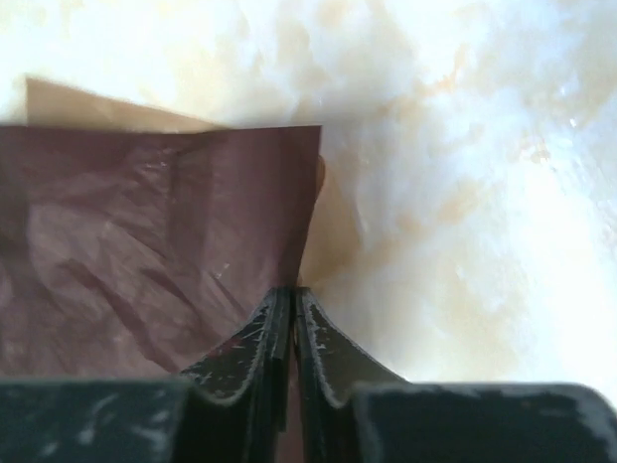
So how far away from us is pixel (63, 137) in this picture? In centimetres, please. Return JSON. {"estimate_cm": 19.3}
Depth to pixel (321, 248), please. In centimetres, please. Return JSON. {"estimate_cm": 16.4}
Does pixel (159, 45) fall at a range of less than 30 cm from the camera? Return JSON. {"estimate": true}
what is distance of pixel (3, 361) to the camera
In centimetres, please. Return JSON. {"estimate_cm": 22.3}
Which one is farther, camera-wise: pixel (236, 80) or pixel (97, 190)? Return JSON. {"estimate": "pixel (97, 190)"}
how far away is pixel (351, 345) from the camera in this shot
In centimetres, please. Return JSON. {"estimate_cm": 9.3}
